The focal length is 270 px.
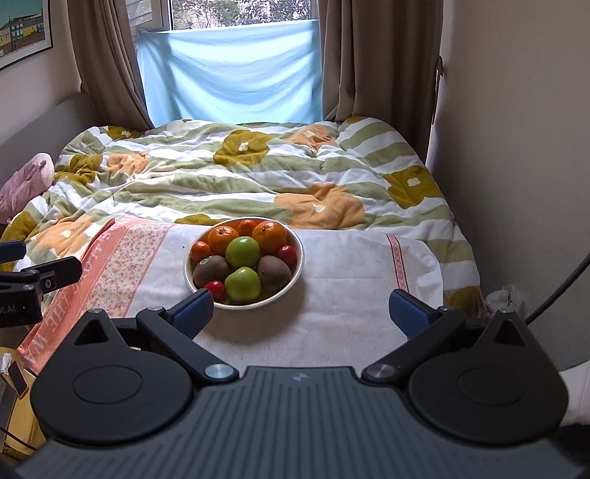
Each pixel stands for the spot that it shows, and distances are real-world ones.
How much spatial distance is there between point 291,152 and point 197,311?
3.189 feet

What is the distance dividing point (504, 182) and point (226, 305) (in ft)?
3.067

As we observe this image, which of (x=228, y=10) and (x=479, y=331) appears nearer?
(x=479, y=331)

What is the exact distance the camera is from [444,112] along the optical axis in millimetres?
1165

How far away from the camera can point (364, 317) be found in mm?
388

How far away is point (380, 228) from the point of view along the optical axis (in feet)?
2.568

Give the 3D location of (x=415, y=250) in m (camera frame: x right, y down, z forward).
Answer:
(0.214, 0.043, 0.471)

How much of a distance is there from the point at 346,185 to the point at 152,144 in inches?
40.92

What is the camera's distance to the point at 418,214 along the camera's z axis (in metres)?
0.799

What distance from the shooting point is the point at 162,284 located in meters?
0.434

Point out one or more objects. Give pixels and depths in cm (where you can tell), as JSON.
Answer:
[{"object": "pink soft toy", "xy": [24, 181]}, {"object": "flowered green-striped duvet", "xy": [240, 173], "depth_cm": 102.0}, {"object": "cream bowl", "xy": [299, 254], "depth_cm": 44.3}]

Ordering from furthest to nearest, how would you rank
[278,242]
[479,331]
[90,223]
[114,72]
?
[114,72] > [90,223] > [278,242] > [479,331]

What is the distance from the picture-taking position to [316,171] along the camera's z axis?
3.218 feet

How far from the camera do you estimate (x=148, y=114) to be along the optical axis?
153.4 centimetres

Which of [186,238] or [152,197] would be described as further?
[152,197]

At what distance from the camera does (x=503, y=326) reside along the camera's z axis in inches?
2.80

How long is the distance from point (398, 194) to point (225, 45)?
1.275 m

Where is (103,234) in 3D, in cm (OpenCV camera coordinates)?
(-45.0, 1.8, 52.0)
